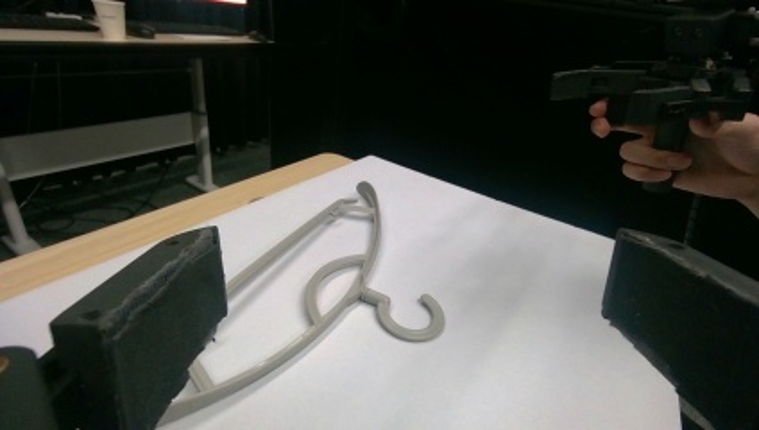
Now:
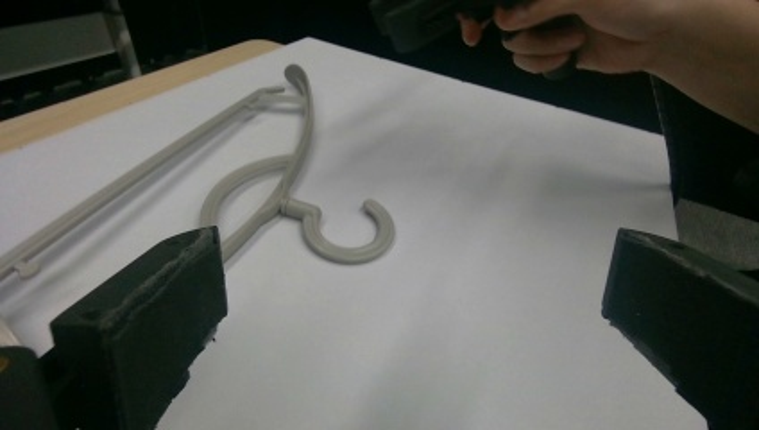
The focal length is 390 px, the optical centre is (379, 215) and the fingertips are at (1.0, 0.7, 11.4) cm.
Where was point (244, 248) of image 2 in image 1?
[334, 324]
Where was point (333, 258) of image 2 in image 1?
[399, 336]
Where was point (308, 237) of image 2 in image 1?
[381, 318]
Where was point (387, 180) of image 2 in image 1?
[440, 280]
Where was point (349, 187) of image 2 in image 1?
[410, 283]
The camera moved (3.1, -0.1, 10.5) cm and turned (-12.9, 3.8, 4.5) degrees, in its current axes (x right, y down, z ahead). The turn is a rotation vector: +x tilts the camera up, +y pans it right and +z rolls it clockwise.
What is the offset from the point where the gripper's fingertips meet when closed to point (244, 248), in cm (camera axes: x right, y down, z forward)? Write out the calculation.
Match in image 1: (334, 324)
Lens distortion: small
Without the rotation = (334, 324) rotated by (12.9, -3.8, -4.5) degrees = (315, 238)
Shift in x = 315 - 244 = 71 px
Pixels from centre = 315 - 379 = -64 px
Depth = (focal length · move right - pixels from centre · move ahead) / shift = (390 · 3.1 - (-64) · 10.5) / 71 = (1209 - (-672)) / 71 = 1881 / 71 = 26.5 cm
Right of the camera = (x - centre x) · depth / focal length = (244 - 379) · 26.5 / 390 = -9.2 cm
Down from the camera = (y - centre y) · depth / focal length = (248 - 215) · 26.5 / 390 = 2.2 cm
Offset = (right, down, depth) - fingertips = (-9.2, 2.2, 26.5) - (1.0, 0.7, 11.4) = (-10.2, 1.5, 15.1) cm
Between the fingers? no
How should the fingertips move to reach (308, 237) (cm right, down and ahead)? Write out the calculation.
Match in image 1: (381, 318)
Lens distortion: small
Without the rotation = (381, 318) rotated by (12.9, -3.8, -4.5) degrees = (360, 229)
Shift in x = 360 - 308 = 52 px
Pixels from centre = 360 - 379 = -19 px
Depth = (focal length · move right - pixels from centre · move ahead) / shift = (390 · 3.1 - (-19) · 10.5) / 52 = (1209 - (-199.5)) / 52 = 1408.5 / 52 = 27.1 cm
Right of the camera = (x - centre x) · depth / focal length = (308 - 379) · 27.1 / 390 = -4.9 cm
Down from the camera = (y - centre y) · depth / focal length = (237 - 215) · 27.1 / 390 = 1.5 cm
Offset = (right, down, depth) - fingertips = (-4.9, 1.5, 27.1) - (1.0, 0.7, 11.4) = (-5.9, 0.8, 15.7) cm
Between the fingers? no
